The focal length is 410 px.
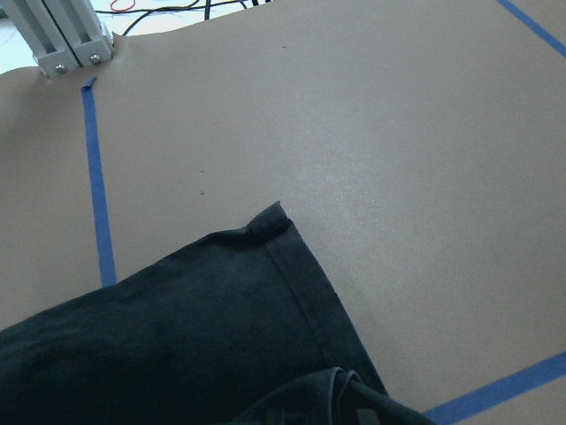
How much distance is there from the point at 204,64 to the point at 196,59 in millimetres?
11

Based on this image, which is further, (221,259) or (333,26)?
(333,26)

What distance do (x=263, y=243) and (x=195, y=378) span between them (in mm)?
90

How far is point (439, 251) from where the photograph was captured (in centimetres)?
25.6

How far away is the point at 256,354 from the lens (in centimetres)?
22.7

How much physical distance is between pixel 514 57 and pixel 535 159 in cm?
11.4

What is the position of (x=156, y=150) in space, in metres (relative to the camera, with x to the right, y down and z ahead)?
(-0.102, -0.048, 0.328)

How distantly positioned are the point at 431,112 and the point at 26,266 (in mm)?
317

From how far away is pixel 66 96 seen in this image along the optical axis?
373 mm

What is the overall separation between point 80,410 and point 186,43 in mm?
327

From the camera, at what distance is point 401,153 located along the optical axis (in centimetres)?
30.3

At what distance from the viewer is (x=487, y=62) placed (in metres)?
0.349

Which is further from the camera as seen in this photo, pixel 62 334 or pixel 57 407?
pixel 62 334

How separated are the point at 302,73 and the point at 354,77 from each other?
45mm

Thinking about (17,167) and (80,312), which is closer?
(80,312)

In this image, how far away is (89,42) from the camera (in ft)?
1.216

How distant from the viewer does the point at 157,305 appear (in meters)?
0.251

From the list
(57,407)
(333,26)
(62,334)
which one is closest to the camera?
(57,407)

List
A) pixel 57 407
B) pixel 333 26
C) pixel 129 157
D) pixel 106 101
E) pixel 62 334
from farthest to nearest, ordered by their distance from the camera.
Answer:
pixel 333 26 > pixel 106 101 > pixel 129 157 > pixel 62 334 > pixel 57 407

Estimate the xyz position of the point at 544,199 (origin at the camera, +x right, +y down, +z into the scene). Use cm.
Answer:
(17.2, -0.8, 27.0)

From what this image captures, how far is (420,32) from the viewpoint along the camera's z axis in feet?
1.247

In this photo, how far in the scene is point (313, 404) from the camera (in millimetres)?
192

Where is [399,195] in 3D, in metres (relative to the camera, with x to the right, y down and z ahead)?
(0.080, -0.011, 0.283)
